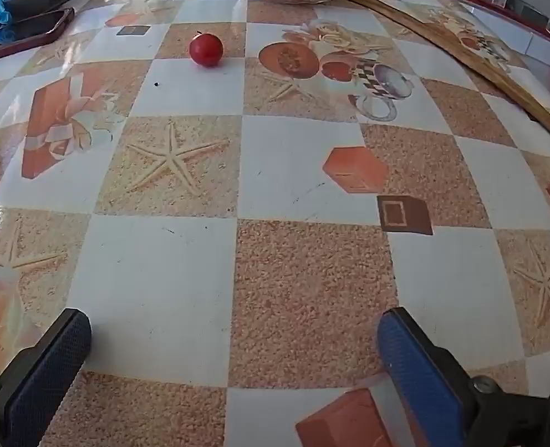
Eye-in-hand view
Prompt: I'd like the distance from the camera to pixel (471, 187).
Response: Roughly 6.4 inches

Prompt: Determine whether pixel (72, 317) is located at a distance greater than 1.9 inches from the camera. True or false?
Response: True

Prompt: At what distance from the camera does the bench at (186, 292) appear?
Response: Roughly 4.6 inches

Prompt: How far is pixel (232, 66) from where the picture was taken?
Response: Roughly 7.9 inches

Prompt: Figure out the depth difference between pixel (360, 6) and the closer pixel (144, 207)
Response: Roughly 6.6 inches

